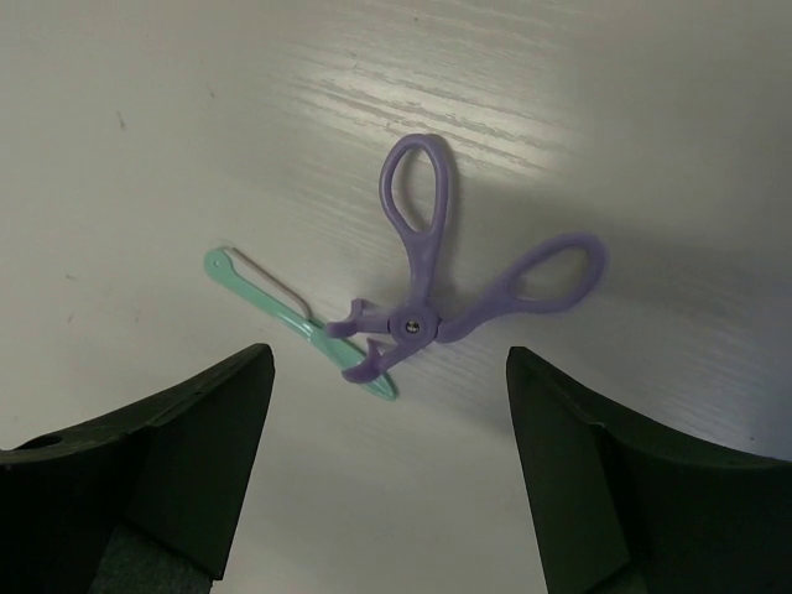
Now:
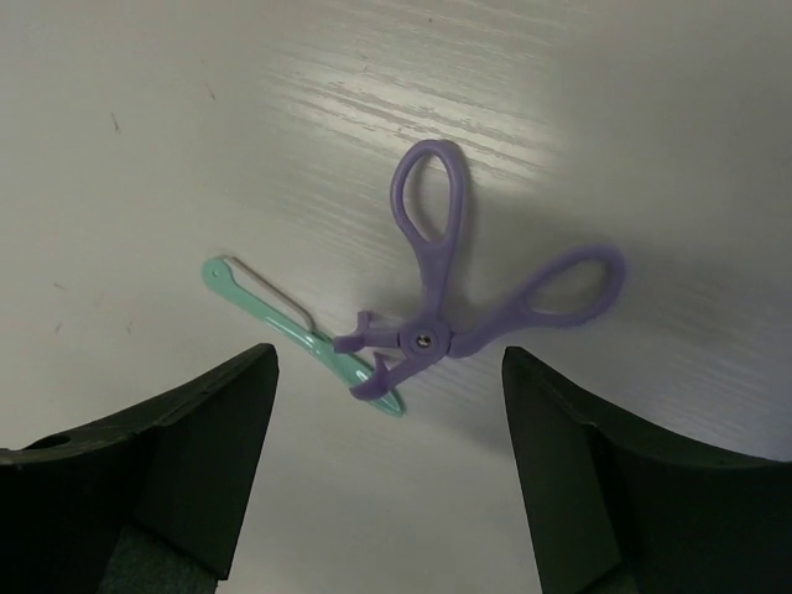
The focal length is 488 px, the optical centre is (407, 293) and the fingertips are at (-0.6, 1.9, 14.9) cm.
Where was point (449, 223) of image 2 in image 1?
[435, 214]
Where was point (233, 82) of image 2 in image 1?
[231, 80]
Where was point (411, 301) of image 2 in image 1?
[401, 288]
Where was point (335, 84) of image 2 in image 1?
[327, 81]
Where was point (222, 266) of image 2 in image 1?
[222, 257]
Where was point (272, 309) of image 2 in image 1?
[272, 299]
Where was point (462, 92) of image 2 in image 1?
[446, 87]
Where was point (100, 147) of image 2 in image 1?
[107, 144]
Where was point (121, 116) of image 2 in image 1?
[126, 113]
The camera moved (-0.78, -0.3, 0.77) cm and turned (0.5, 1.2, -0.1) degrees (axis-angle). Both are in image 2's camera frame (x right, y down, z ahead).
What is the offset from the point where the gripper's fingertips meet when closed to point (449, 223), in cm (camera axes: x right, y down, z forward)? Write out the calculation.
Same point in image 1: (435, 214)
Lens distortion: small
With the camera's turn undone = (435, 214) rotated by (-0.5, -1.2, 0.1) degrees = (425, 218)
Parallax in x = 425 − 449 = -24 px
Pixels from centre = 425 − 407 = 18 px
Depth = (focal length × move right − pixels from centre × move ahead) / parallax = (488 × (-0.78) − 18 × 0.77) / (-24) = (-380.64 − 13.86) / (-24) = -394.5 / (-24) = 16.4 cm
Right of the camera = (x − centre x) × depth / focal length = (449 − 407) × 16.4 / 488 = 1.4 cm
Down from the camera = (y − centre y) × depth / focal length = (223 − 293) × 16.4 / 488 = -2.4 cm
Offset = (right, down, depth) − fingertips = (1.4, -2.4, 16.4) − (-0.6, 1.9, 14.9) = (2.0, -4.3, 1.5) cm
Between the fingers? no
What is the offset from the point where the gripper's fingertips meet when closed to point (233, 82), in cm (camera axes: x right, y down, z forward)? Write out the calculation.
Same point in image 1: (231, 80)
Lens distortion: small
With the camera's turn undone = (231, 80) rotated by (-0.5, -1.2, 0.1) degrees = (220, 83)
Parallax in x = 220 − 233 = -13 px
Pixels from centre = 220 − 407 = -187 px
Depth = (focal length × move right − pixels from centre × move ahead) / parallax = (488 × (-0.78) − (-187) × 0.77) / (-13) = (-380.64 − (-143.99)) / (-13) = -236.65 / (-13) = 18.2 cm
Right of the camera ≈ -6.6 cm
Down from the camera ≈ -8.0 cm
Offset = (right, down, depth) − fingertips = (-6.6, -8.0, 18.2) − (-0.6, 1.9, 14.9) = (-6.0, -9.9, 3.3) cm
Between the fingers? no
